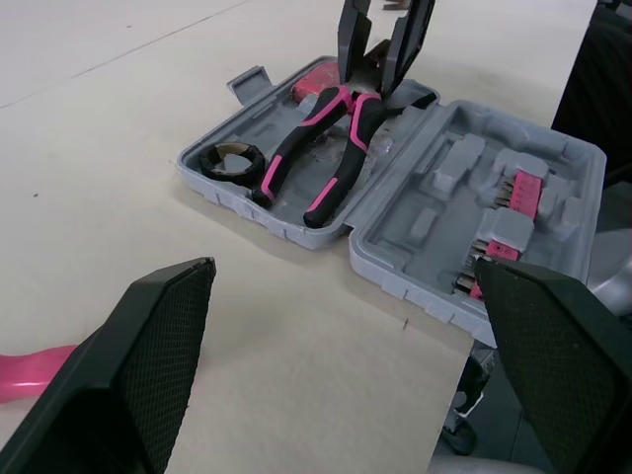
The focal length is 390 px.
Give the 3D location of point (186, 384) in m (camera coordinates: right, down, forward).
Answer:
(-0.027, 0.032, 0.084)

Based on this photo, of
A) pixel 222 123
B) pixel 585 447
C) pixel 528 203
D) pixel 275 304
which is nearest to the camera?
pixel 585 447

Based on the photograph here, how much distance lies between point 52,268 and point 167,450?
0.623 ft

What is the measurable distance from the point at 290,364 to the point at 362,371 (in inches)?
1.36

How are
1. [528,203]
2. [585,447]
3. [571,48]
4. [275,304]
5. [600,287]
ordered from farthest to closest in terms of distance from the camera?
1. [571,48]
2. [600,287]
3. [528,203]
4. [275,304]
5. [585,447]

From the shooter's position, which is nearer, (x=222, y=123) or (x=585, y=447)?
(x=585, y=447)

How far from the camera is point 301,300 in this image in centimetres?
20.9

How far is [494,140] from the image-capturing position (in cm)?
30.9

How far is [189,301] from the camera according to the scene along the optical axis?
0.084m

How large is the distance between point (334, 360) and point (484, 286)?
108mm

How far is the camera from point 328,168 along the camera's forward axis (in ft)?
0.899

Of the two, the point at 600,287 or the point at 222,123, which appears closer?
the point at 222,123

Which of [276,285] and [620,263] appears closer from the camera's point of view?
[276,285]

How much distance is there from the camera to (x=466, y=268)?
0.706 feet

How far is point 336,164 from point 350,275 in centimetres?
9.3

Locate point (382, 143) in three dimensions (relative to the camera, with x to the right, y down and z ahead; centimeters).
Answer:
(5.2, -7.1, 29.3)

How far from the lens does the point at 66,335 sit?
0.192 metres

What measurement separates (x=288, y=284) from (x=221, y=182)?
7.8 cm

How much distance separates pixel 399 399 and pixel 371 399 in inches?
0.50

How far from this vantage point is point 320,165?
0.904ft

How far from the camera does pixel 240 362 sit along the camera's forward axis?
18.6 cm

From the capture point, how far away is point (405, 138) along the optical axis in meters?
0.287

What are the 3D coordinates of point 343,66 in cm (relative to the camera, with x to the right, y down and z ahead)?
(2.1, -11.9, 26.9)
